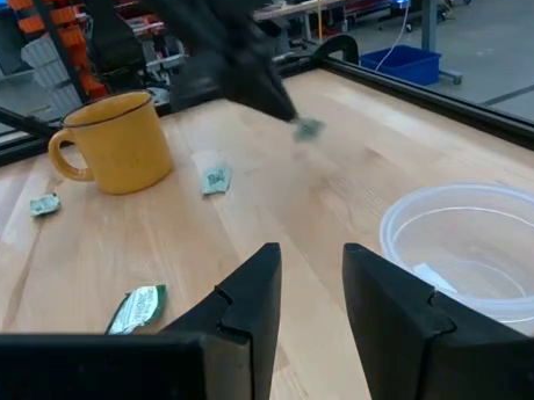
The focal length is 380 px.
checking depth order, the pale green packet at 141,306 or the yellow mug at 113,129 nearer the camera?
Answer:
the pale green packet
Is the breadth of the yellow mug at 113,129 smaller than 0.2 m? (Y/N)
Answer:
Y
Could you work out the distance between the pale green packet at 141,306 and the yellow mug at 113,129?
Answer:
approximately 21.1 cm
